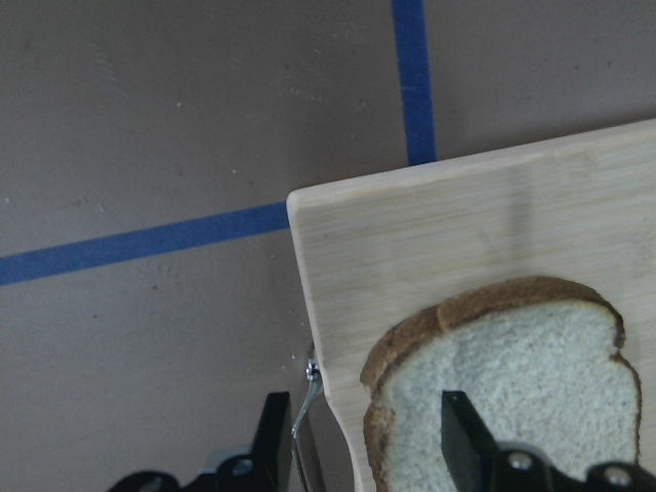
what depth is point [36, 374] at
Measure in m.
0.176
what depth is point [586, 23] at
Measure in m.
0.155
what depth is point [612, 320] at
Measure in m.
0.161
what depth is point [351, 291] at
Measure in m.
0.163
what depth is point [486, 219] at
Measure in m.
0.159
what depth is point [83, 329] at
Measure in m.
0.172
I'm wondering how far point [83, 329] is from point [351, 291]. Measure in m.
0.098
